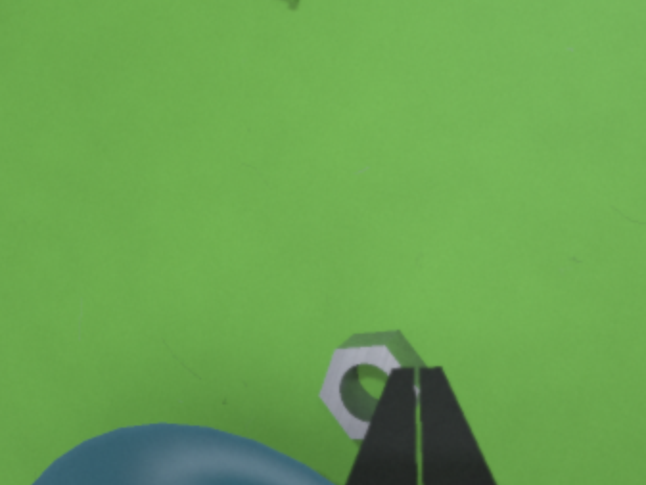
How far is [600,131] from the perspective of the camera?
0.382 feet

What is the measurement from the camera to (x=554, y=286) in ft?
0.417

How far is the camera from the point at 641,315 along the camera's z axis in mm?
119

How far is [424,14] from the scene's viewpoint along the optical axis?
0.132 metres

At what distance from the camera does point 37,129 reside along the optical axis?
199 millimetres

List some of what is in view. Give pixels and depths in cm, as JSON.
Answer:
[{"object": "nut", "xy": [349, 386], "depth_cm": 15.1}]

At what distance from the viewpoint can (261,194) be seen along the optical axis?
163 millimetres

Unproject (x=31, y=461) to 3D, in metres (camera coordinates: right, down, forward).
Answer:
(-0.108, 0.082, 0.224)

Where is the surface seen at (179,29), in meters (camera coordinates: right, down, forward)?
(-0.044, -0.069, 0.167)

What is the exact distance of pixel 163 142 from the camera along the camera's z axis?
17.6cm

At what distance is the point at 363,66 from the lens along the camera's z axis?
0.142 meters
